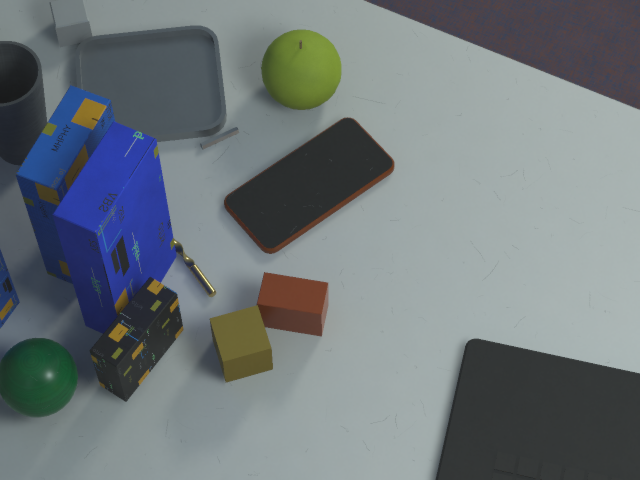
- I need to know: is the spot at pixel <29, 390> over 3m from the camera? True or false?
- false
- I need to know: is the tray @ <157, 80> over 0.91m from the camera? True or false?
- true
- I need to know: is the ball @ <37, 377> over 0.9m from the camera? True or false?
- true
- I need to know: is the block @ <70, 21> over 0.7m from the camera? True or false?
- true
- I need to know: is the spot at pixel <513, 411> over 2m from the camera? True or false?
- false
